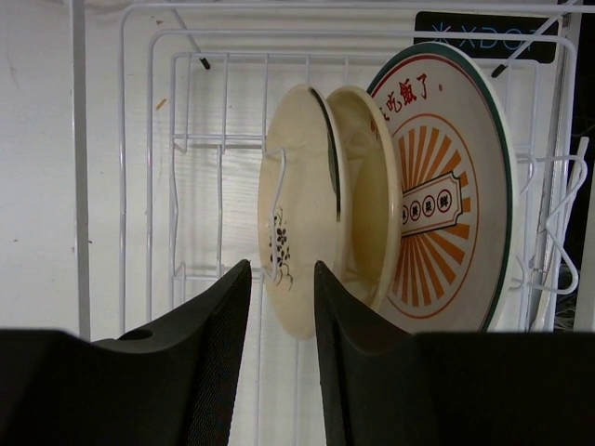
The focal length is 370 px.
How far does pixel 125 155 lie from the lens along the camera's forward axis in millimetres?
307

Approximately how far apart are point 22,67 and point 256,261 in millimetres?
257

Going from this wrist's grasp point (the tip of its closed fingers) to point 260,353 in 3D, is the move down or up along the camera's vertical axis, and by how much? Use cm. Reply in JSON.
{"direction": "down", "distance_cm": 9.2}

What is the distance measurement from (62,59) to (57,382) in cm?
35.6

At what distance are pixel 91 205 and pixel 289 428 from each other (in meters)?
0.261

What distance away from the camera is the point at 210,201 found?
30.7cm

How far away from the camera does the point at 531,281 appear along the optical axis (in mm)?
299

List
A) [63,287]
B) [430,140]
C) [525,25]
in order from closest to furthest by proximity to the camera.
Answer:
1. [430,140]
2. [525,25]
3. [63,287]

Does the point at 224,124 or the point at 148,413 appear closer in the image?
the point at 148,413

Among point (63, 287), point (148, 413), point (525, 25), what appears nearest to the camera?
point (148, 413)

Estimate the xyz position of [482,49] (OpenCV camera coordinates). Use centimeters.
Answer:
(14.6, -14.2, 28.6)

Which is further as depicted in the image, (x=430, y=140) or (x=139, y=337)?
(x=430, y=140)

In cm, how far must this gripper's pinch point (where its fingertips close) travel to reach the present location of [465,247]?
8.2

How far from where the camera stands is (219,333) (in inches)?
3.61

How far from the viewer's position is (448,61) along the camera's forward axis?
0.157 m

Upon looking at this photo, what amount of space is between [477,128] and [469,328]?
3.18 inches

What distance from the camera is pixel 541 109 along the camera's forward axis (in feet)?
0.947

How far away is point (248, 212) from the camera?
0.306 m

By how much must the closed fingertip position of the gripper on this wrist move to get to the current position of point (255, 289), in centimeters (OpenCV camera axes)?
(-3.0, 3.5, 16.2)

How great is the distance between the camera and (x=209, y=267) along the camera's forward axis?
31.2 centimetres

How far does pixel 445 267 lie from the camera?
0.573 feet

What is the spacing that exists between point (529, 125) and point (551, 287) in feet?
0.439

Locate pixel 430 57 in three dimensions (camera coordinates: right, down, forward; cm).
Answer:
(6.3, -8.1, 17.1)

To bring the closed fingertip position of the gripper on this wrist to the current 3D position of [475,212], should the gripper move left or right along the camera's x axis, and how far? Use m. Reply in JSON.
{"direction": "right", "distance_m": 0.083}

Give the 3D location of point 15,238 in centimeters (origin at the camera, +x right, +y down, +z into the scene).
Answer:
(-25.0, 0.9, 31.9)

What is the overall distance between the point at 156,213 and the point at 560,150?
336mm

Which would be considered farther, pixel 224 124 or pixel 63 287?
pixel 63 287
